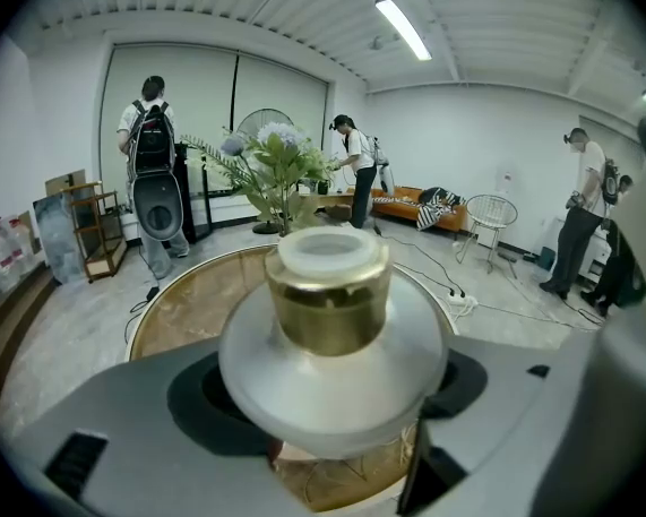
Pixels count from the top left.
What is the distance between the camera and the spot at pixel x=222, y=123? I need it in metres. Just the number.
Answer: 1.68
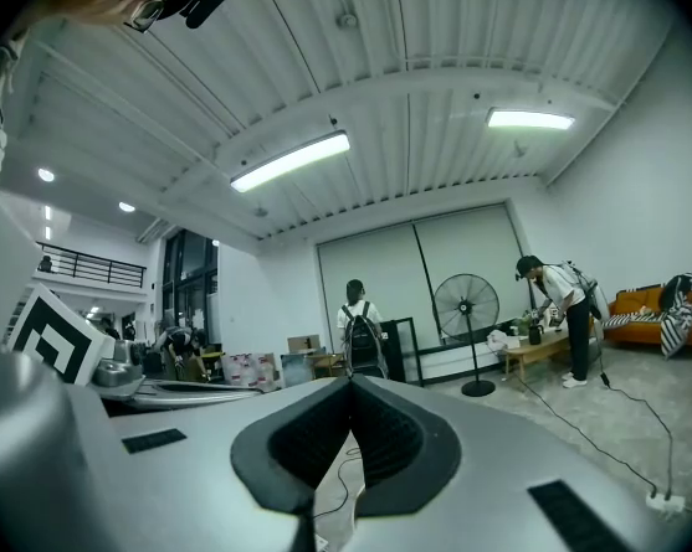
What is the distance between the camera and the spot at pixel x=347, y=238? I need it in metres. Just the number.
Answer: 3.22
